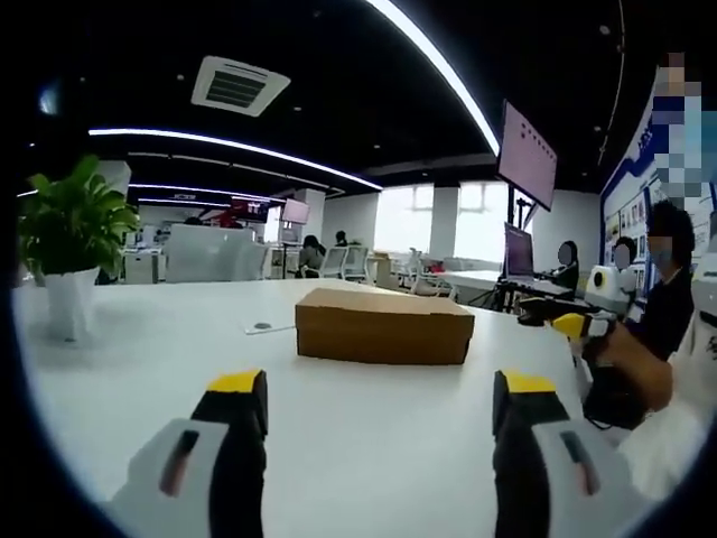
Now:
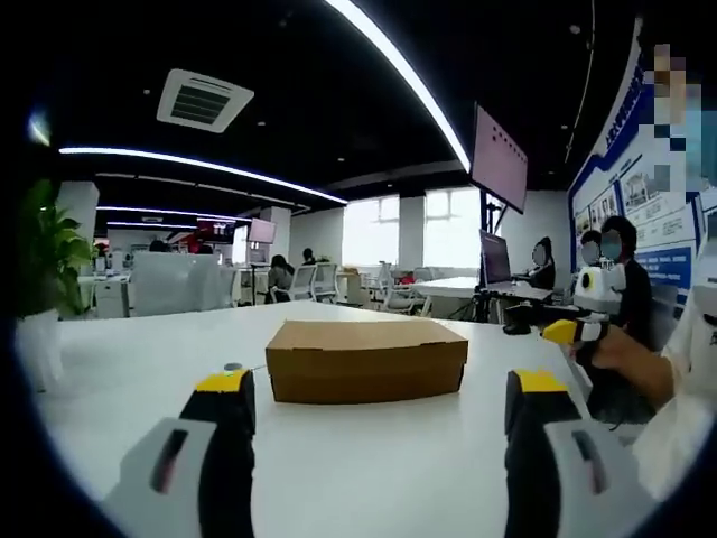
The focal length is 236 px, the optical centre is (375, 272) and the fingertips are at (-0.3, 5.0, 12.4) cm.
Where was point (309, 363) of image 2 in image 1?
[332, 320]
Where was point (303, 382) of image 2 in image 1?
[324, 338]
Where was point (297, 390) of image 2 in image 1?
[318, 346]
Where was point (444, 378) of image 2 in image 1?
[450, 349]
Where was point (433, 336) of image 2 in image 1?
[443, 309]
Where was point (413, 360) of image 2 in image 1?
[423, 328]
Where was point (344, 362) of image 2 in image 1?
[362, 323]
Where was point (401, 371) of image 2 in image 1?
[412, 337]
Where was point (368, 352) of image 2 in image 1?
[383, 315]
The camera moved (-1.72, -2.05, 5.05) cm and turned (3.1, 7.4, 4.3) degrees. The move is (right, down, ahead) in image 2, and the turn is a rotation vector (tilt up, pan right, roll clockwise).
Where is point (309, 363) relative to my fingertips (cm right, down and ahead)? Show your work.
Same point in image 1: (332, 320)
Lens distortion: too large to triangulate
Depth by eye ≈ 29.5 cm
Right of the camera ≈ -9.0 cm
Down from the camera ≈ 12.5 cm
From the fingertips = (right, down, depth) - fingertips = (-9.0, 12.5, 29.5) - (-0.3, 5.0, 12.4) = (-8.7, 7.5, 17.1) cm
Would closing now pinch that exact spot? no
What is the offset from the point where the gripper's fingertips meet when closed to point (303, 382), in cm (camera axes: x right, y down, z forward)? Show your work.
Same point in image 1: (324, 338)
Lens distortion: too large to triangulate
Depth by eye ≈ 29.6 cm
Right of the camera ≈ -10.3 cm
Down from the camera ≈ 15.6 cm
From the fingertips = (right, down, depth) - fingertips = (-10.3, 15.6, 29.6) - (-0.3, 5.0, 12.4) = (-10.0, 10.6, 17.2) cm
Would closing now pinch that exact spot? no
